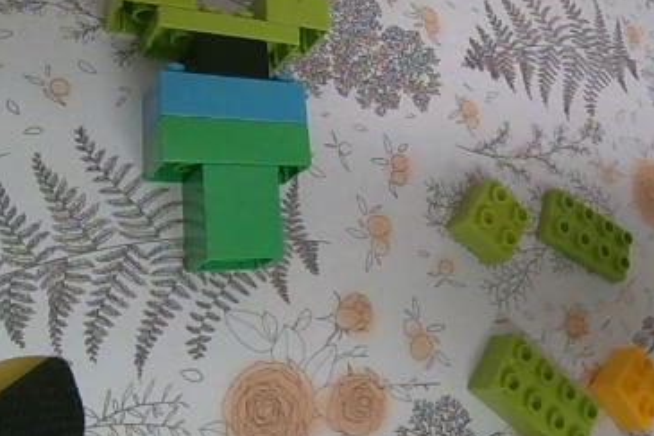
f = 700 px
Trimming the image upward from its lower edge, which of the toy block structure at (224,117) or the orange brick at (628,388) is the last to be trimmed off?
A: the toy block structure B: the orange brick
A
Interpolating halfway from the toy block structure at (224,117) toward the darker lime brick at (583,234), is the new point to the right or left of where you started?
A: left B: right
B
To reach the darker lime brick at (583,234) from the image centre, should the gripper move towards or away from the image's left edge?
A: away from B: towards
A
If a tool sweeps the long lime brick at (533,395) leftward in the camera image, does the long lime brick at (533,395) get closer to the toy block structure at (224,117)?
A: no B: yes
B
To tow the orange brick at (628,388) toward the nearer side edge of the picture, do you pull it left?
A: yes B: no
B
